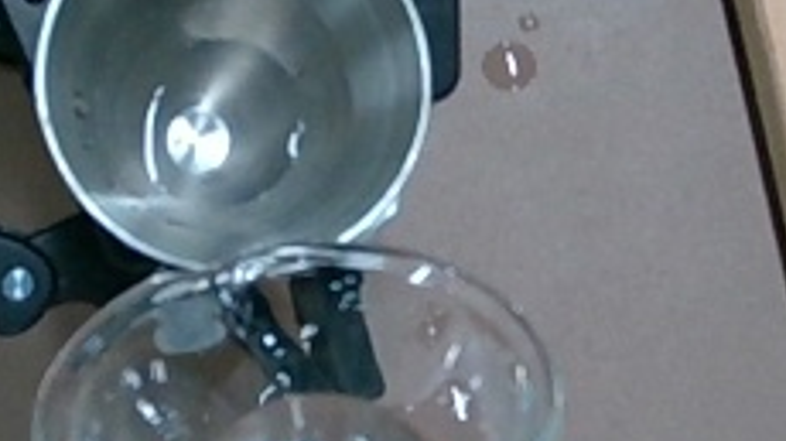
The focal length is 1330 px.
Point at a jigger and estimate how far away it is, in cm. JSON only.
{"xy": [234, 52], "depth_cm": 17.2}
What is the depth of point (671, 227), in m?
0.301
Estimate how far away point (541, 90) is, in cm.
30.5
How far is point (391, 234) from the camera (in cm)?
29.8
